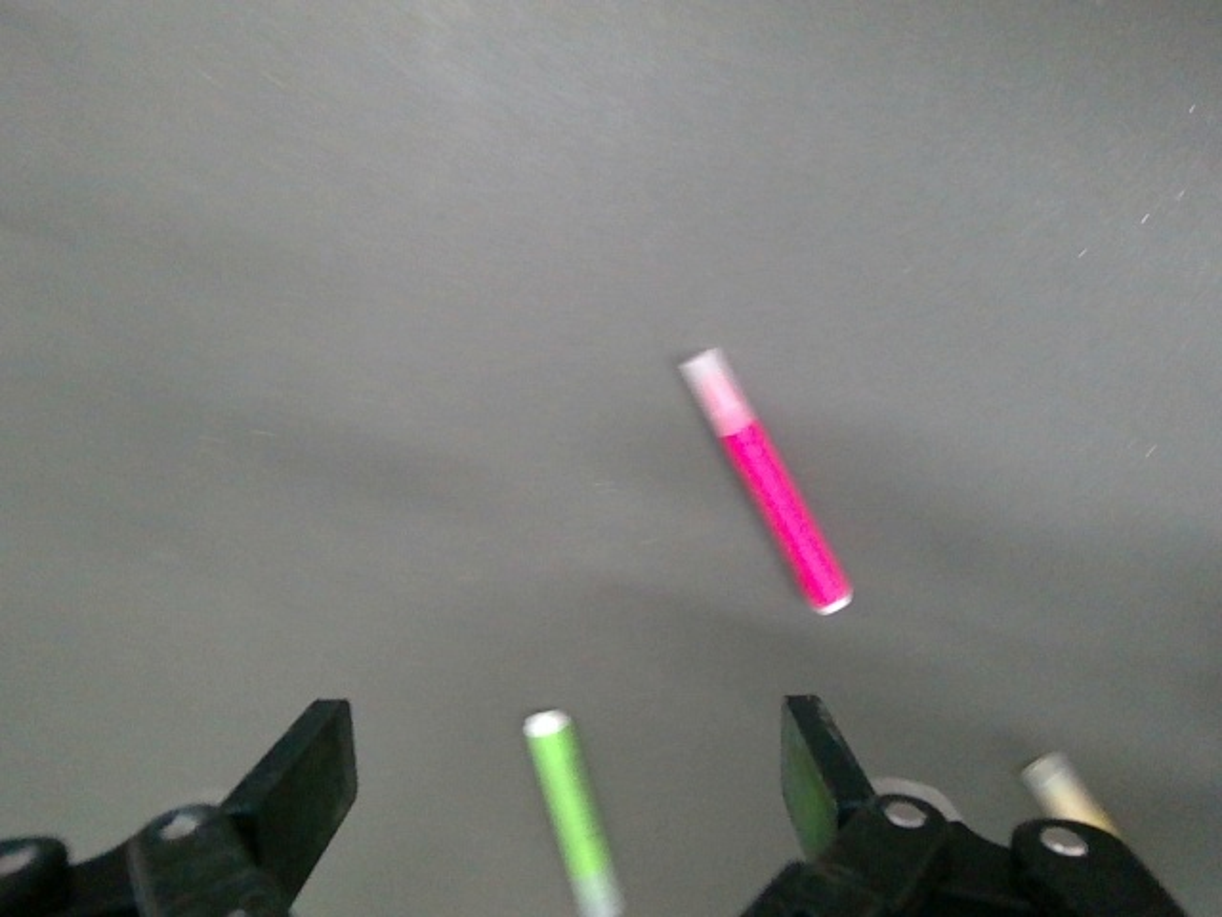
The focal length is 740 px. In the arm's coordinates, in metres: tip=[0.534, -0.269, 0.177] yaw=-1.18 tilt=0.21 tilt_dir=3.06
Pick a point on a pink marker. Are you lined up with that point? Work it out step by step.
Pink marker: at (739, 430)
Where the gripper would land: (631, 495)
Offset right in the picture ≈ 0.047 m
Offset up in the picture ≈ 0.033 m
Picture right, in the arm's axes = (cos(yaw), sin(yaw)) = (cos(-1.18), sin(-1.18)) = (0.381, -0.925)
Picture up, in the arm's axes = (-sin(yaw), cos(yaw)) = (0.925, 0.381)
Move = offset right × picture right + offset up × picture up = 0.047 × (0.381, -0.925) + 0.033 × (0.925, 0.381) = (0.048, -0.031) m
Goal = tip + move = (0.534, -0.269) + (0.048, -0.031) = (0.582, -0.300) m
Distance to move = √(0.048² + (-0.031)²) = 0.057 m
Lined up (within 0.02 m)? 0.057 ≥ 0.02, so no
